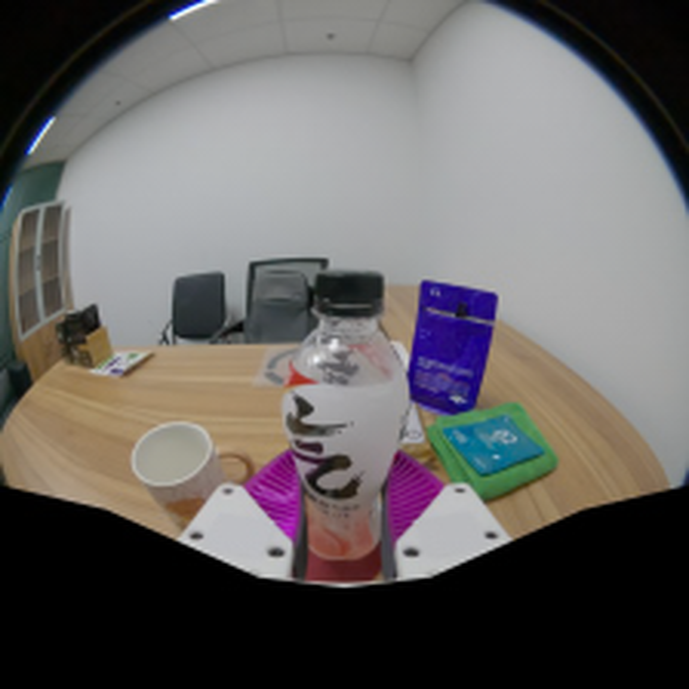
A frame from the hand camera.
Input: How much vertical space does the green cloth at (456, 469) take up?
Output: About 2.9 cm.
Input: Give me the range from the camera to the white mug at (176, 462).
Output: About 23.2 cm.
